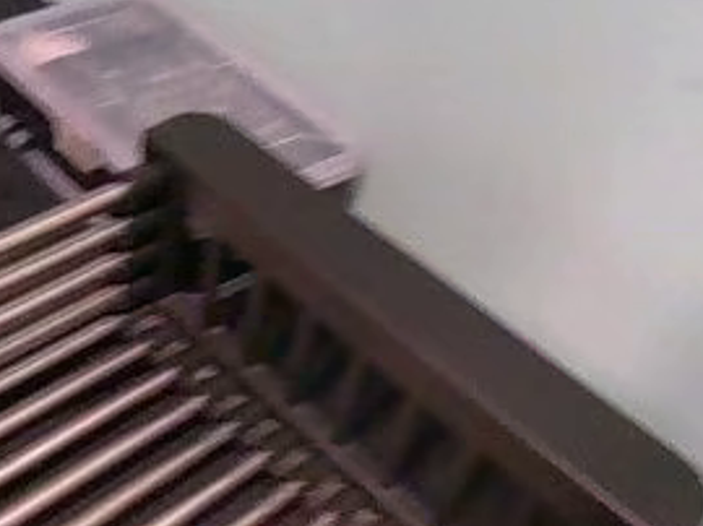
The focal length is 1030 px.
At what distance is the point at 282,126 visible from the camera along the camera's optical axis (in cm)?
43.4

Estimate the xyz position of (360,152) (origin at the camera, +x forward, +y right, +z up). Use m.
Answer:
(0.445, 0.003, 0.047)

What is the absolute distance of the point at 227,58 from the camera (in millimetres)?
471

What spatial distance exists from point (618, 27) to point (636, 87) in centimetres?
2.0

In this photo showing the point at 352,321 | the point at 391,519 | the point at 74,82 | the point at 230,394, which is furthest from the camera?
the point at 74,82

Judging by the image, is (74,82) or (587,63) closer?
(587,63)

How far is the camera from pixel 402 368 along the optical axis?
301 mm

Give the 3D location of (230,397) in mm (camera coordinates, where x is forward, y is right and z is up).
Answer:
(365, -44, -48)

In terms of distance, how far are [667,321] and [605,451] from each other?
101mm

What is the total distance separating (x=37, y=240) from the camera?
32.2 cm

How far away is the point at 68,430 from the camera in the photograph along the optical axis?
339mm

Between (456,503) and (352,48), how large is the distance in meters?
0.199

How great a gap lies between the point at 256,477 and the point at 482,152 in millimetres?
150

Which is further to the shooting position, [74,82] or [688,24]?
[74,82]

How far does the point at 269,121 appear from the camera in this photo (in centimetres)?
43.4

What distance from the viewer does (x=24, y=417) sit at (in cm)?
34.1

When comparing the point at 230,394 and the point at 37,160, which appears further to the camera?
the point at 37,160

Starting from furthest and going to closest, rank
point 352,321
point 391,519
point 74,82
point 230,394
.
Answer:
point 74,82 → point 230,394 → point 391,519 → point 352,321

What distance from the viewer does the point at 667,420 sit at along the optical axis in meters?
0.378

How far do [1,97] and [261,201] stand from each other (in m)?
0.187

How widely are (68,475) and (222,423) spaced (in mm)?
57

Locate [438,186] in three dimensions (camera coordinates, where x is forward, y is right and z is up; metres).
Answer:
(0.420, 0.035, 0.031)

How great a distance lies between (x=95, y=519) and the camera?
31.5cm
